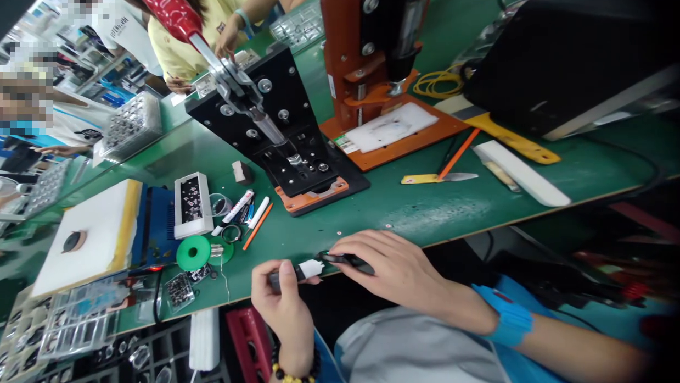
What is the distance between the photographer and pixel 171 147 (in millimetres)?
453

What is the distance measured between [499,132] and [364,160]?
0.178 meters

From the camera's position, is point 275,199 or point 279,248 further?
point 275,199

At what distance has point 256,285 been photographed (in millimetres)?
200

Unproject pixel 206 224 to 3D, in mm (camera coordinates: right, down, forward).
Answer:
(-271, 95, 292)

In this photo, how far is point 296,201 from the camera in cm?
29.2

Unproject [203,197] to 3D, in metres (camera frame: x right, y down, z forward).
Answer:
(-0.306, 0.020, 0.318)

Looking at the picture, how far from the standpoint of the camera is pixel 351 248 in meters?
0.226

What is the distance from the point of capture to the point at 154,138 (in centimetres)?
46.8

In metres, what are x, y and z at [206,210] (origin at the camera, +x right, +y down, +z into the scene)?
(-0.286, 0.058, 0.306)

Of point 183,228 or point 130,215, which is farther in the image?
point 183,228

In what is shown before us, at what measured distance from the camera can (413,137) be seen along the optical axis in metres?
0.329

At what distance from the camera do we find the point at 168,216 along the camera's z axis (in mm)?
277

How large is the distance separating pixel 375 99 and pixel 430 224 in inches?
9.48

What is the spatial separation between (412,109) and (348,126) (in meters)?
0.098

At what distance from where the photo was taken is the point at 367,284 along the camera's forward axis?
0.239 metres

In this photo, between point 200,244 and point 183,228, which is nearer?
point 200,244

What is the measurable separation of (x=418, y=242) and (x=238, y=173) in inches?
13.67

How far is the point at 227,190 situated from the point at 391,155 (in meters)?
0.344

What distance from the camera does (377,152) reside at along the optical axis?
0.322 meters

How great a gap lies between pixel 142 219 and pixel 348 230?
0.375 meters
